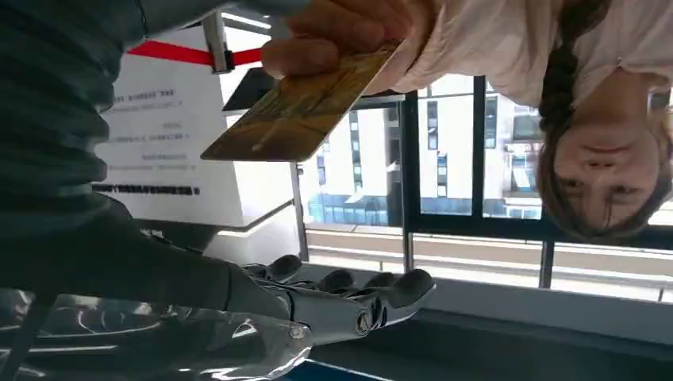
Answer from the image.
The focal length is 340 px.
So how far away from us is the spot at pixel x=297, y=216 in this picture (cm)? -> 381.8
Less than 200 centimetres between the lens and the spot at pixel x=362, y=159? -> no
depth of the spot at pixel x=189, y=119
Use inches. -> 110.7
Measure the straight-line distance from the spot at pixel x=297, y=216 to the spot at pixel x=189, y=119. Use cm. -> 153.4
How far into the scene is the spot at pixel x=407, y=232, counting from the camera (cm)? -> 347.9
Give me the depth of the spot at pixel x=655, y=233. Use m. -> 2.512
